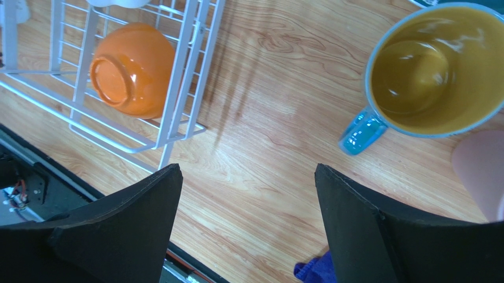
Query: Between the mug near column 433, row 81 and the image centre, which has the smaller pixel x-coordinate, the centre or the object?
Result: the centre
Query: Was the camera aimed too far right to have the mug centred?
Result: no
